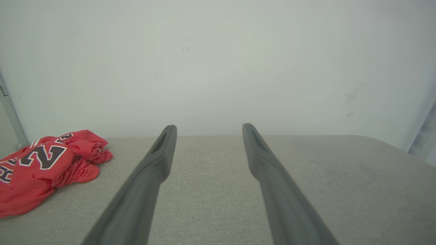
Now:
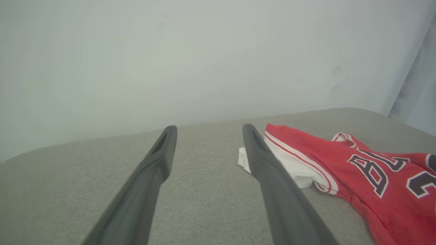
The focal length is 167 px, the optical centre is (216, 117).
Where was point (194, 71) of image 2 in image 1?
[211, 88]
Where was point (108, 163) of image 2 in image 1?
[127, 158]
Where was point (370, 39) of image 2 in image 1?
[388, 70]
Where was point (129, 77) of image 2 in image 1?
[154, 88]
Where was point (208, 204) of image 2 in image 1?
[202, 202]
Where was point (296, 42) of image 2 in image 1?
[309, 68]
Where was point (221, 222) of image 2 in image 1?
[210, 217]
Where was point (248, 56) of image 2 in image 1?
[262, 78]
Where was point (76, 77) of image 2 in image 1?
[112, 85]
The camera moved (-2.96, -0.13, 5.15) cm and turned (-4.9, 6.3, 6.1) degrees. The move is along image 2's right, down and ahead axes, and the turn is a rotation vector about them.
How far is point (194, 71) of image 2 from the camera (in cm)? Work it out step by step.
Match in image 1: (211, 88)
Lens distortion: small
With the camera's turn undone = (211, 88) rotated by (4.9, -6.3, -6.1) degrees = (188, 74)
Parallax in x = 188 - 194 = -6 px, too small to triangulate
Estimated depth ≈ 57.1 cm
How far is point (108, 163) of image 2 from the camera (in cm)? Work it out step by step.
Match in image 1: (127, 158)
Lens distortion: small
With the camera's turn undone = (127, 158) rotated by (4.9, -6.3, -6.1) degrees = (109, 156)
Parallax in y = 156 - 163 = -7 px, too small to triangulate
Estimated depth ≈ 31.2 cm
